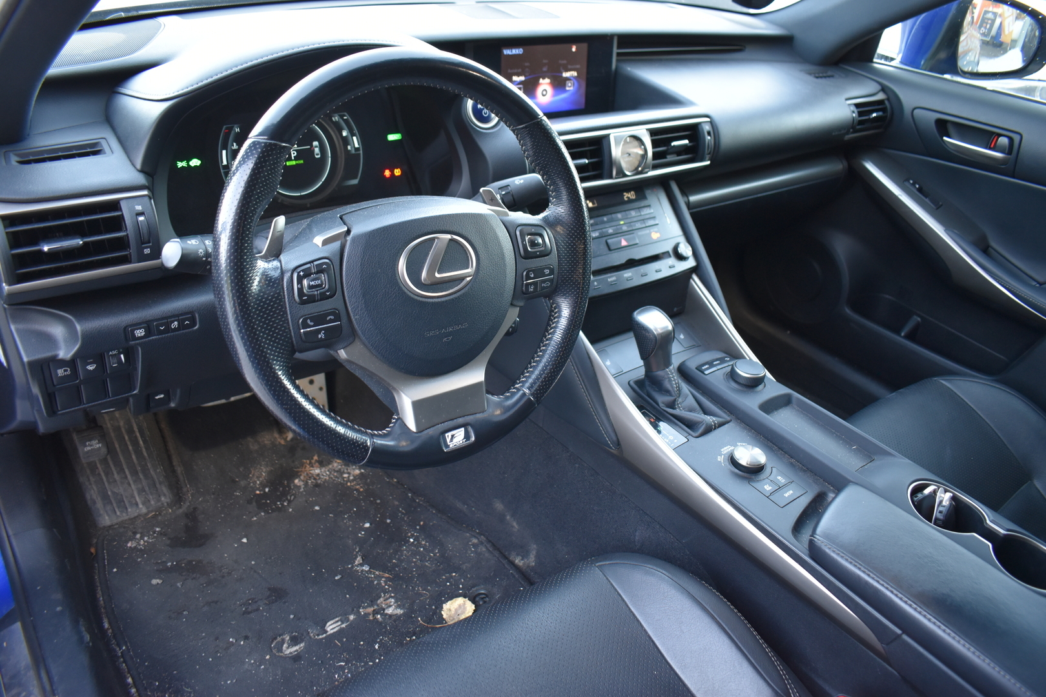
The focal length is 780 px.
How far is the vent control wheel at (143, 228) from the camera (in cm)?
71.4
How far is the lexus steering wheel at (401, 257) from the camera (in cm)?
72.2
